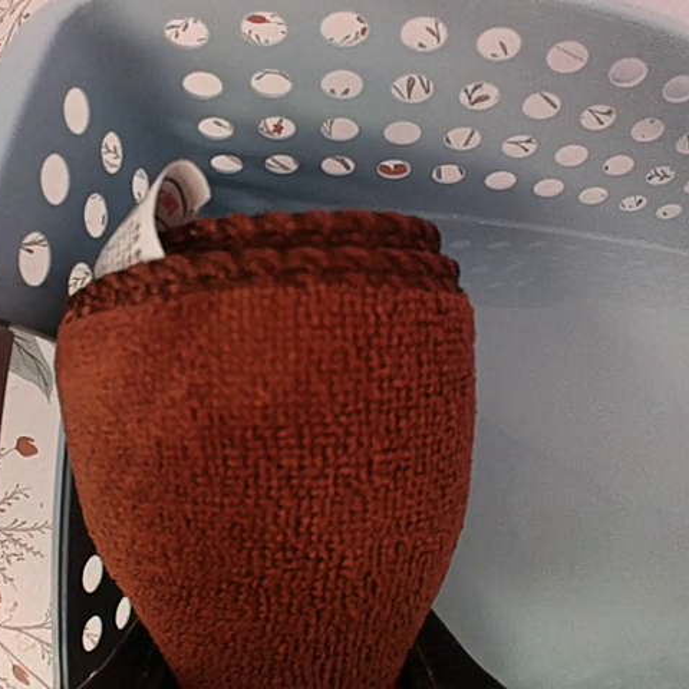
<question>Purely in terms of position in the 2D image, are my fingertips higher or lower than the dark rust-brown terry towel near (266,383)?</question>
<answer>Lower.</answer>
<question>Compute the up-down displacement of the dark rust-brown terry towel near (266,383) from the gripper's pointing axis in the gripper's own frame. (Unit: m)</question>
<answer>Up: 0.058 m.</answer>
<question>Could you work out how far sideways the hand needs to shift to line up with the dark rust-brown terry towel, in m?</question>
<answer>Left: 0.003 m.</answer>
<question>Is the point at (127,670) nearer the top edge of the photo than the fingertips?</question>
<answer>No.</answer>
